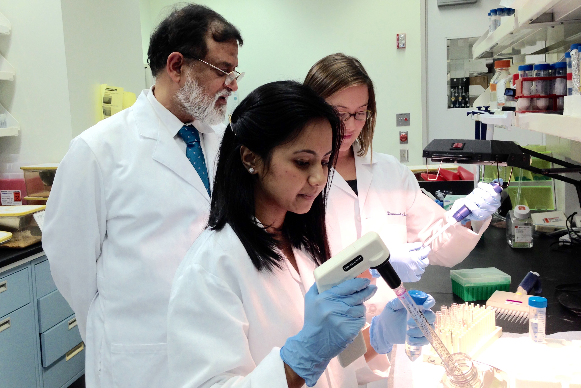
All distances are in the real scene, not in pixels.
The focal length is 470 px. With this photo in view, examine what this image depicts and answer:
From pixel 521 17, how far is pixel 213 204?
123 cm

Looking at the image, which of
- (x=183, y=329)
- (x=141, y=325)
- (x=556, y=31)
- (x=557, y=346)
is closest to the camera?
(x=183, y=329)

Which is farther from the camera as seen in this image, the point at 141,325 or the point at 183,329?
the point at 141,325

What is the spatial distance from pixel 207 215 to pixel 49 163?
1875 mm

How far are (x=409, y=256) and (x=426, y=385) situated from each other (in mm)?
421

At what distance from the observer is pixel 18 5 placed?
9.48 ft

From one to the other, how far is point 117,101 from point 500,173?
8.51 feet

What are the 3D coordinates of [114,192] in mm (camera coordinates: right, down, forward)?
(-595, -5, 1581)

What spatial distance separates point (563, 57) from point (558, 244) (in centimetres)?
100

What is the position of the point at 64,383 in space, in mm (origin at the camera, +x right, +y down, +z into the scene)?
(-1322, 1103, 2737)

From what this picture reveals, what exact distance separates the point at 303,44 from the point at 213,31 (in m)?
3.13

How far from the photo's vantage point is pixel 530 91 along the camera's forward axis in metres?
1.71

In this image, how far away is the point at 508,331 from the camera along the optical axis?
148cm

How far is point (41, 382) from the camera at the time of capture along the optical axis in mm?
2559

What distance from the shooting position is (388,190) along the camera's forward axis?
1.87m

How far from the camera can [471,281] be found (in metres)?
1.71

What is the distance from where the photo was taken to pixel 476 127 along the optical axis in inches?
128

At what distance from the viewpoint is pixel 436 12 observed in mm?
4414

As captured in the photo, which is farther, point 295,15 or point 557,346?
point 295,15

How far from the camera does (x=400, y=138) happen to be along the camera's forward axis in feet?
15.0

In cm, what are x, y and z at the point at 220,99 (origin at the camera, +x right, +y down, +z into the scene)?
(-26, -36, 177)

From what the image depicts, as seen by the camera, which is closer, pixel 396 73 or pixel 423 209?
pixel 423 209

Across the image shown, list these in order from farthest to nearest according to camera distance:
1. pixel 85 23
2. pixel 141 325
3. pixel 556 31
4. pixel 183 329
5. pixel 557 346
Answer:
1. pixel 85 23
2. pixel 556 31
3. pixel 141 325
4. pixel 557 346
5. pixel 183 329
